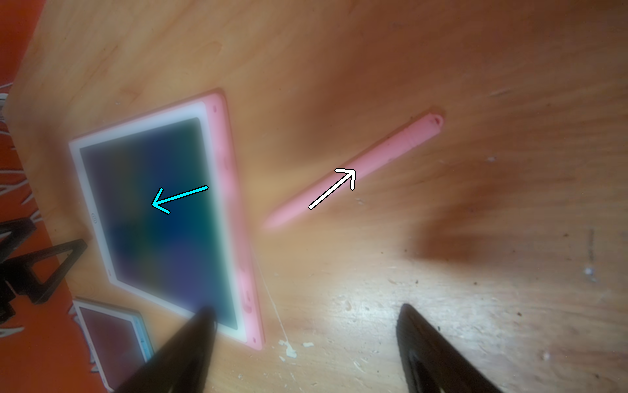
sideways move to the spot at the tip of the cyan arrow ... left: 16.1 centimeters
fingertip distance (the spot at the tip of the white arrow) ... 6.9 centimeters
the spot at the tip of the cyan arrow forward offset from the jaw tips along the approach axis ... 13.2 centimeters
